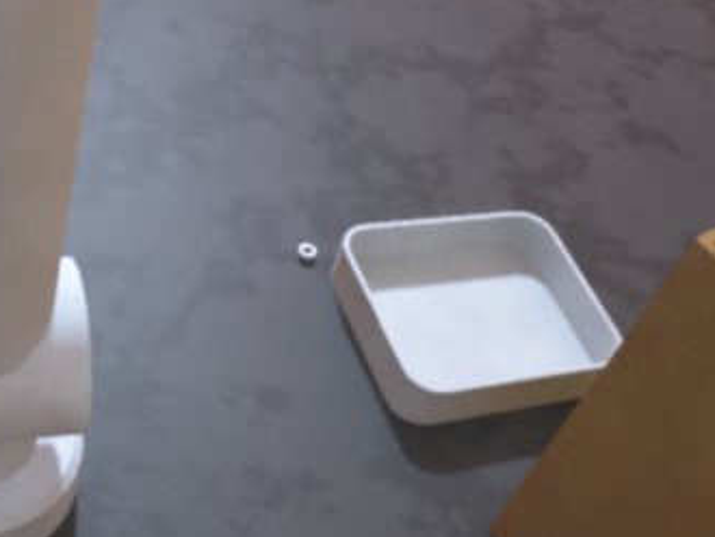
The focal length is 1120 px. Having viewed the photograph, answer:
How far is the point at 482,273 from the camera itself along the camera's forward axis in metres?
0.709

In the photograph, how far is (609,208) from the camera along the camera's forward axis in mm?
797

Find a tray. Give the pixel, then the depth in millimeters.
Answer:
[471,315], 681 millimeters

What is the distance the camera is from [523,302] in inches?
27.63

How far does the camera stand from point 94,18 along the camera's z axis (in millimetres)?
321

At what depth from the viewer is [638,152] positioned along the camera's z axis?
33.63 inches

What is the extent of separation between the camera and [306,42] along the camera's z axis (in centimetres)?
83.2
